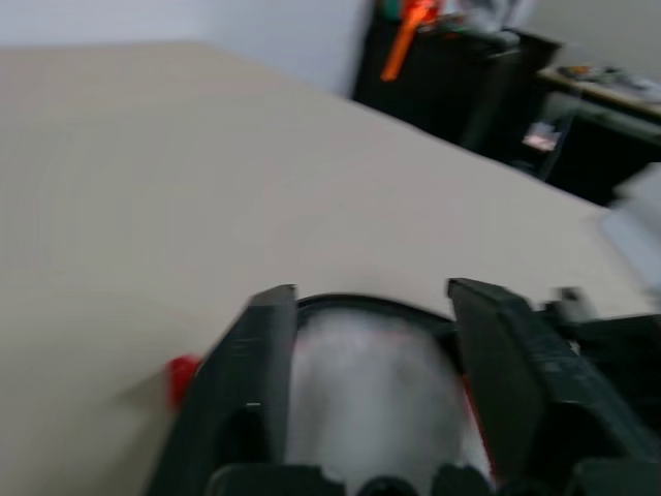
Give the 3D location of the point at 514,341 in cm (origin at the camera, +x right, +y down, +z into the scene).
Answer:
(3.3, 1.6, 7.2)

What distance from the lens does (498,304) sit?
8.2 cm

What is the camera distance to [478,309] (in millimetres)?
90

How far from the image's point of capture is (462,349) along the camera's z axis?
3.89 inches

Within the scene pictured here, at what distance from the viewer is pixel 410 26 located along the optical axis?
96.9 centimetres

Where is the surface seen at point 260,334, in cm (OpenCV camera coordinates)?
(-1.3, 1.5, 7.4)

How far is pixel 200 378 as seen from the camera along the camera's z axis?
0.066 m

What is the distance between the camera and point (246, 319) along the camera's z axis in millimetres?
78

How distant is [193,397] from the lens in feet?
0.211

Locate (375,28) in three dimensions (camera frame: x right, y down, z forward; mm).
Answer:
(111, -553, 1006)

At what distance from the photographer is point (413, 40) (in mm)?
1001

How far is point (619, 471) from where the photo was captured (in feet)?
0.171
